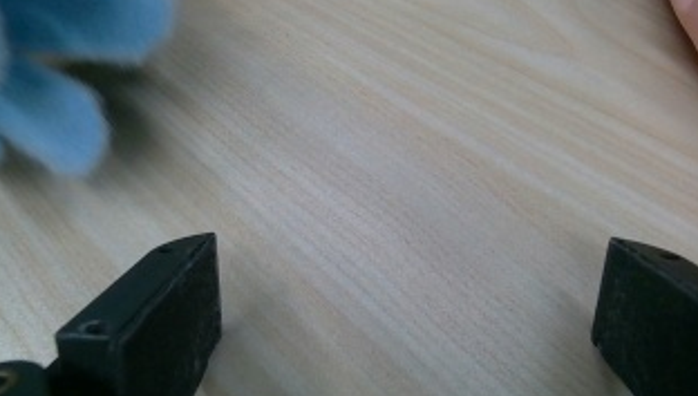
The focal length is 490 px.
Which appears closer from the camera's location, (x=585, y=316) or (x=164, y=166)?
(x=585, y=316)

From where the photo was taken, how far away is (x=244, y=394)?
0.313 feet

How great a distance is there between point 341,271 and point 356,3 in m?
0.093

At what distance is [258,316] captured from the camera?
0.104m

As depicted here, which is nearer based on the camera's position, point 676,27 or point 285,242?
point 285,242

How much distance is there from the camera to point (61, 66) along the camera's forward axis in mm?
145

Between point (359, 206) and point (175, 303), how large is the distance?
5.7 centimetres

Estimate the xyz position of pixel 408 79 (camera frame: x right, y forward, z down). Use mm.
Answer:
(17, 140, -34)

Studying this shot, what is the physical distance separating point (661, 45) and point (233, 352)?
149 mm

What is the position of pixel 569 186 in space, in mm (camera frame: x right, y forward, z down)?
(55, 120, -3)

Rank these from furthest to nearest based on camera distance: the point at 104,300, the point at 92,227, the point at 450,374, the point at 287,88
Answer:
the point at 287,88, the point at 92,227, the point at 450,374, the point at 104,300

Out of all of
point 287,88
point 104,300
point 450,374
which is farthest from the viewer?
point 287,88

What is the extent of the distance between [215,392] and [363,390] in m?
0.030

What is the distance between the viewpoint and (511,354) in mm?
99

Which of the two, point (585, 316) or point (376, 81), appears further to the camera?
point (376, 81)

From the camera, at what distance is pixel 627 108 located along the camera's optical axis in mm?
133

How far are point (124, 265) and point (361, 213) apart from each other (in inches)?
2.20

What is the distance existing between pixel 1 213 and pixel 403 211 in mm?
98

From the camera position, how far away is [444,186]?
12.1 centimetres

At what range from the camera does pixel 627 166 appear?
12.3cm

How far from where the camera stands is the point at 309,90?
13.9 centimetres

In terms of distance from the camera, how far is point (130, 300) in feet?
0.208

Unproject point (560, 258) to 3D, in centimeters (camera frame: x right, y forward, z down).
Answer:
(4.9, 11.0, 1.4)
